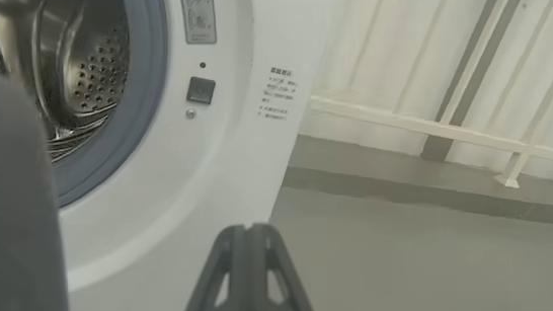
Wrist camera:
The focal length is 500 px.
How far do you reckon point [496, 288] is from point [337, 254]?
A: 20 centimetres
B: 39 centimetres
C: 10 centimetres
B
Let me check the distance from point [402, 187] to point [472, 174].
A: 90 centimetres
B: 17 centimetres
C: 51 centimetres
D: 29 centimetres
D
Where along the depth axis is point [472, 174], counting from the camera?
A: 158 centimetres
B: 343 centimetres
A
